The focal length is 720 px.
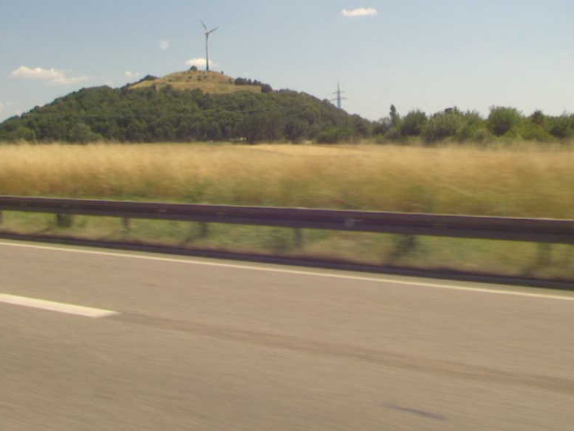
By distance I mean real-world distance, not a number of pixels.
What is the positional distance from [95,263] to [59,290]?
2.36 meters

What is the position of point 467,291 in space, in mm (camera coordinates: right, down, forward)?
(2202, 887, 8757)

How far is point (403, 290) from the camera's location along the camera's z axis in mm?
8833

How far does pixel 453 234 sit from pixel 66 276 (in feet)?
17.4

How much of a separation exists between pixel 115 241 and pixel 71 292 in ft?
15.4

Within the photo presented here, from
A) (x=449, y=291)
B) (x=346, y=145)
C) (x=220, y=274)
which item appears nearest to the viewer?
(x=449, y=291)

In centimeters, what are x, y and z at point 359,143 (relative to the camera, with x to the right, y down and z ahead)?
(176, -166, 1729)

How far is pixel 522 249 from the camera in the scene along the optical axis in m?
10.6

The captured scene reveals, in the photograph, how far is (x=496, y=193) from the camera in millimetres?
13208

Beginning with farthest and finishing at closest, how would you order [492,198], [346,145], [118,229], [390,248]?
1. [346,145]
2. [118,229]
3. [492,198]
4. [390,248]

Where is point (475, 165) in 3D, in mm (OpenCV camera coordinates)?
(3850, -965, 14456)

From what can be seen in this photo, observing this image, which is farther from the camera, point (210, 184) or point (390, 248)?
point (210, 184)

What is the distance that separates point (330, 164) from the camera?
15989mm

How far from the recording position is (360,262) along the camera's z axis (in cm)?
1063

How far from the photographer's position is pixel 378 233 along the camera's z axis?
10.6 m

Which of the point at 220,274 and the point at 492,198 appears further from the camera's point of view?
the point at 492,198

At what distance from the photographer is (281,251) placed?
11.6 metres

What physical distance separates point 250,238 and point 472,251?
383 cm

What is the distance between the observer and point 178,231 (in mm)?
13380

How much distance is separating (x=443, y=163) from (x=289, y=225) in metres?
4.77

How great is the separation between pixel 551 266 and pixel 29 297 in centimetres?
648

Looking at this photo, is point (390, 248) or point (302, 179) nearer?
point (390, 248)

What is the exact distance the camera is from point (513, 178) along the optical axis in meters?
14.2
